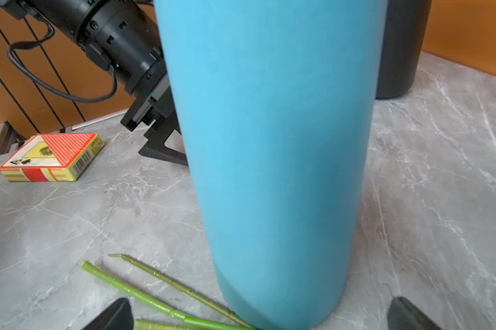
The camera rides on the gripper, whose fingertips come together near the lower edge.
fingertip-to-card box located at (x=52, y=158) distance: 338 millimetres.
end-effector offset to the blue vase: Right: 3 millimetres, then up: 56 millimetres, then forward: 18 millimetres.
